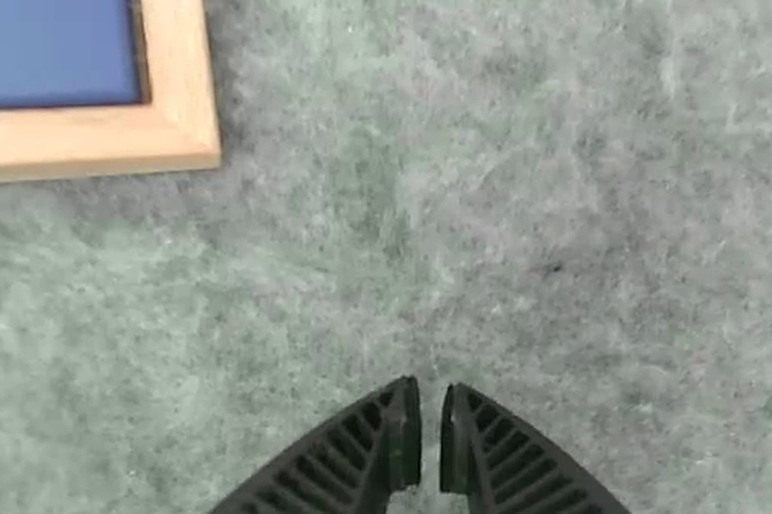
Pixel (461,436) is 0.027 m above the table.
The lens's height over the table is 0.140 m.
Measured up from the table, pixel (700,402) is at 0.000 m.
